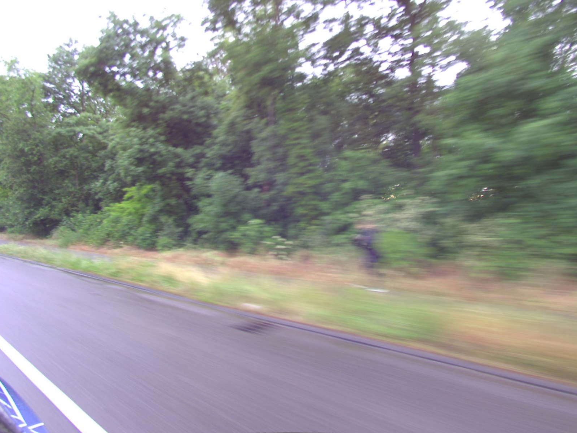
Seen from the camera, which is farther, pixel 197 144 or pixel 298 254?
pixel 197 144

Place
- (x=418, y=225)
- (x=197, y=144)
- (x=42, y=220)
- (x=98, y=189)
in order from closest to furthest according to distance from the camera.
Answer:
(x=418, y=225) < (x=197, y=144) < (x=98, y=189) < (x=42, y=220)

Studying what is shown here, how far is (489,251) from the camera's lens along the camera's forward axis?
836cm

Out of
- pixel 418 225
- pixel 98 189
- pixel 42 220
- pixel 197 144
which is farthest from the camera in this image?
pixel 42 220

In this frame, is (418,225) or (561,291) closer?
(561,291)

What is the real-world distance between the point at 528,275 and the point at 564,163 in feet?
13.1

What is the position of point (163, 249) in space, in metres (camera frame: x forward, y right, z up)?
(18.53, -6.39, -1.64)

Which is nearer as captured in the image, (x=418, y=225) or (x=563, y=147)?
(x=563, y=147)

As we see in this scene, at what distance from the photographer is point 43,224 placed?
32797mm

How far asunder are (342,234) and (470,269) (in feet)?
21.5

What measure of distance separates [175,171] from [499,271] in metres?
17.1

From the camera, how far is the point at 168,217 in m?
21.4

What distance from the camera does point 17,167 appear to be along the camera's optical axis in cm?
3248

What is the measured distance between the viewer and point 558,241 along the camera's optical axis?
8797mm

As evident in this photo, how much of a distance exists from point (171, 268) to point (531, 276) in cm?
853

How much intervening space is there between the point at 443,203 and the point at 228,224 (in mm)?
9344

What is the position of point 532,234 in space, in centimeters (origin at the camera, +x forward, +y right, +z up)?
(843, 574, -41)

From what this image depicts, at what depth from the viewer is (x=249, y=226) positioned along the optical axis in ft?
52.3

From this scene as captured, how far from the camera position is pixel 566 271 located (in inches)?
313

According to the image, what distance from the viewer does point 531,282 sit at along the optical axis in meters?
7.65

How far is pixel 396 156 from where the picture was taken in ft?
79.0

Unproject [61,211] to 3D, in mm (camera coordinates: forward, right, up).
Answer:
(32438, -20332, 435)

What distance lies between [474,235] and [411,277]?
2.13m
